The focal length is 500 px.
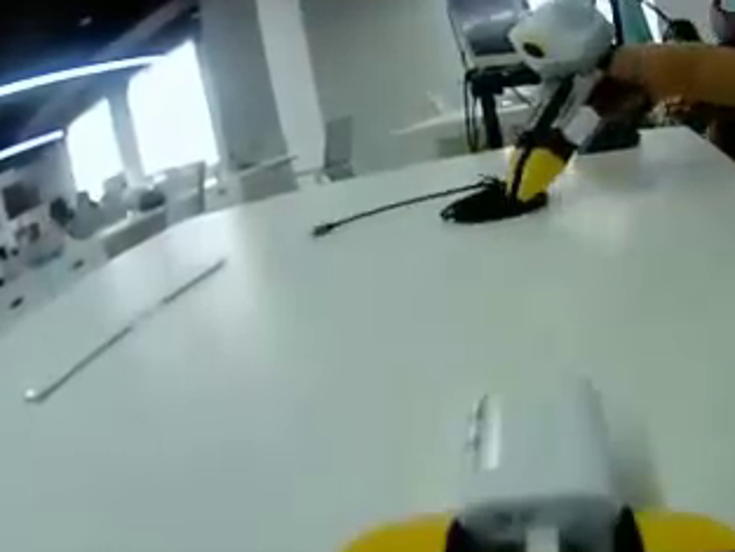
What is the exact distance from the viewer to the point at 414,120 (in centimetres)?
500.8

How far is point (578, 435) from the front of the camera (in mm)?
103

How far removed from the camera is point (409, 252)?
393 millimetres

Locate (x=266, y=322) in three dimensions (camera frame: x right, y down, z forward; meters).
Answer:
(-0.072, 0.032, 0.344)

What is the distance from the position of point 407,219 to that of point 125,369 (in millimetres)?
304

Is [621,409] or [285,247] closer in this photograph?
[621,409]

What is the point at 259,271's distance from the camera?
0.491 meters

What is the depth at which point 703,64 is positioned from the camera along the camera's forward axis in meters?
0.355

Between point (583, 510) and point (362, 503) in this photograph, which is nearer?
point (583, 510)

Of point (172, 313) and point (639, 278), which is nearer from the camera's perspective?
point (639, 278)

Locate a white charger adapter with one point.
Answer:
[536, 456]

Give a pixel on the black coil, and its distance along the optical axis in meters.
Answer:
[489, 205], 0.417 meters

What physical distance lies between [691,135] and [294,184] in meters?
3.547

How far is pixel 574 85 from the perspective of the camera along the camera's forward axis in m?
0.385

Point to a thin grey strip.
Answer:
(135, 322)

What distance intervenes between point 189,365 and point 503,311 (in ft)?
0.694

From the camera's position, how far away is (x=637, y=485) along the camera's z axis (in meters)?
0.117

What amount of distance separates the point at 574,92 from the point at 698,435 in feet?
1.122

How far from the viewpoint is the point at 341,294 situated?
1.155 ft

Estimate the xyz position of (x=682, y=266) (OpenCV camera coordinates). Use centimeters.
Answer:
(16.7, -0.6, 22.7)

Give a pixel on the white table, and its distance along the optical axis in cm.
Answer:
(243, 428), 22.4 cm
